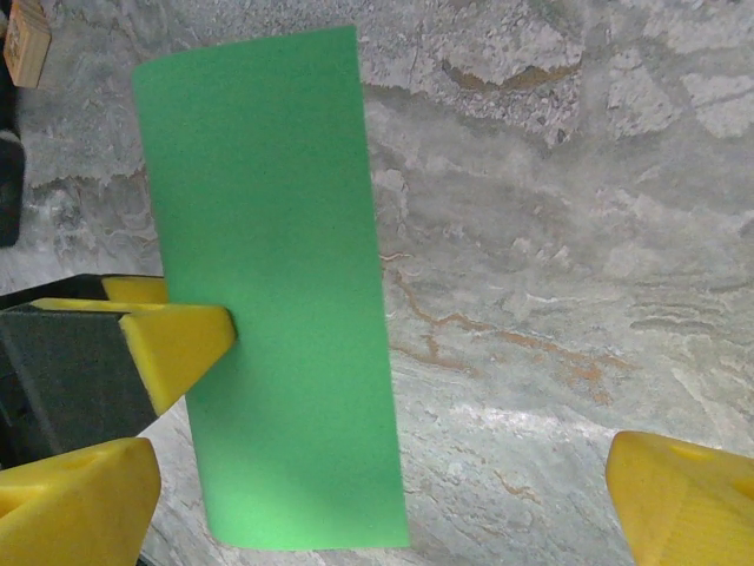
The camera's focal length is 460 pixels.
In the gripper's camera frame, the direction toward the green paper sheet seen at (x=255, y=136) is up.
To line up with the green paper sheet, the gripper must shift left.
In the left-right direction, the small wooden block seen at (x=27, y=40) is displaced from the claw by 10 inches left.
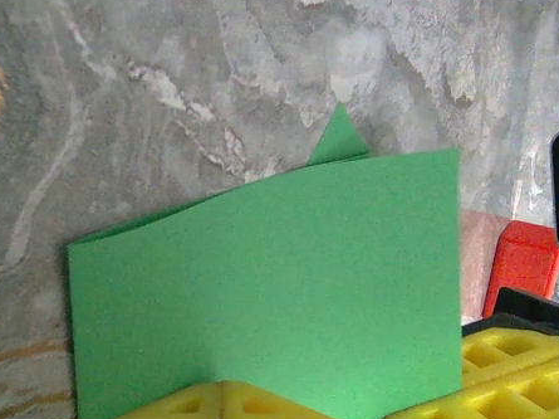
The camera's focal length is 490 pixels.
In the gripper's camera frame, the direction toward the green paper seen at (x=303, y=283) is up.
To line up with the red block, the gripper must shift right.
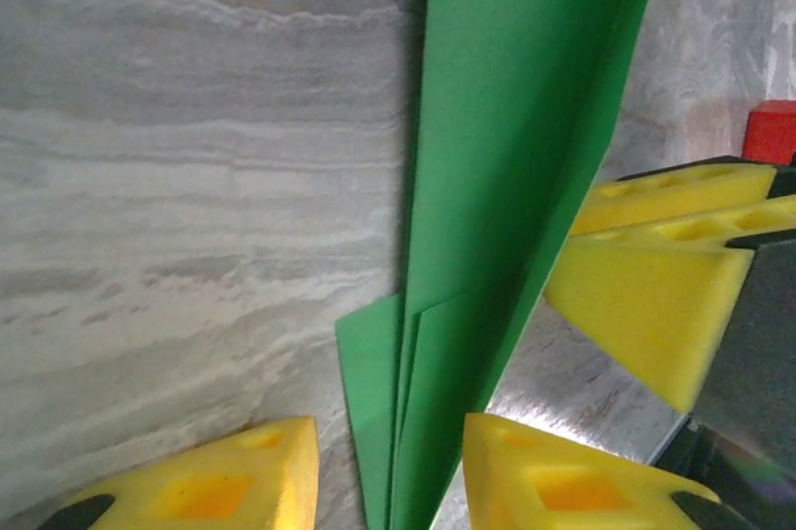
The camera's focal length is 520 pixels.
In the gripper's camera frame, the direction toward the red block is up.
To line up with the red block, the gripper must shift right.
